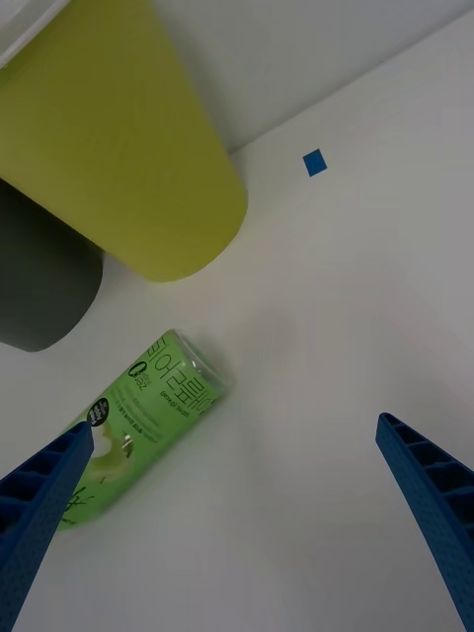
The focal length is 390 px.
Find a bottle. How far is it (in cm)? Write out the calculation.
Pixel: (172, 385)
Edges: (93, 403), (151, 462)
Span in pixels = sqrt((151 - 93)**2 + (462 - 403)**2) = 83 px
Physical span ~ 6.2 cm
Distance = focal length * physical span / span in pixels = 390 * 6.2 / 83 = 29.1 cm
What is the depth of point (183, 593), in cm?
24.7
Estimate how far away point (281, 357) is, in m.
0.300
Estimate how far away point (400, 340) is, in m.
0.261
